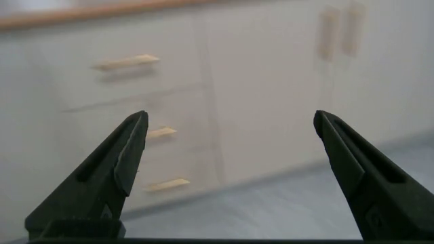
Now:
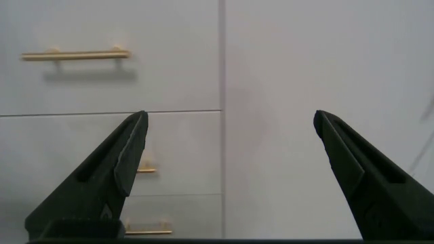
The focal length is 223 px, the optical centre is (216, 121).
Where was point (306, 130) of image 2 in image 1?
[257, 88]
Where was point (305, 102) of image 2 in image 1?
[252, 71]
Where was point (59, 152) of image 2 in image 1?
[107, 129]
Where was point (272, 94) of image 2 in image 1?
[234, 69]
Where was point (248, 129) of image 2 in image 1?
[224, 93]
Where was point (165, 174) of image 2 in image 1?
[176, 135]
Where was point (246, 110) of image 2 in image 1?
[221, 80]
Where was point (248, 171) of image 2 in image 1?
[228, 123]
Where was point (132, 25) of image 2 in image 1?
[155, 40]
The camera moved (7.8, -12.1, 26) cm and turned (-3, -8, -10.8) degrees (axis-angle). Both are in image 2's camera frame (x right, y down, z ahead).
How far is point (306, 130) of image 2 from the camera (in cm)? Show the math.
In image 1: (257, 88)
Lens distortion: small
Corrected for the turn = (257, 88) rotated by (3, 8, 10.8) degrees = (298, 86)
Disparity in y = 86 - 130 = -44 px
Pixels from centre = 86 - 121 = -35 px
Depth = (focal length * move down - pixels from centre * move ahead) / disparity = (223 * (-12.1) - (-35) * 26) / (-44) = (-2698.3 - (-910)) / (-44) = -1788.3 / (-44) = 40.6 cm
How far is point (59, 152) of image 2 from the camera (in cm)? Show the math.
In image 1: (107, 129)
Lens distortion: small
Corrected for the turn = (107, 129) rotated by (3, 8, 10.8) degrees = (144, 101)
Disparity in x = 144 - 59 = 85 px
Pixels from centre = 144 - 216 = -72 px
Depth = (focal length * move right - pixels from centre * move ahead) / disparity = (223 * 7.8 - (-72) * 26) / 85 = (1739.4 - (-1872)) / 85 = 3611.4 / 85 = 42.5 cm
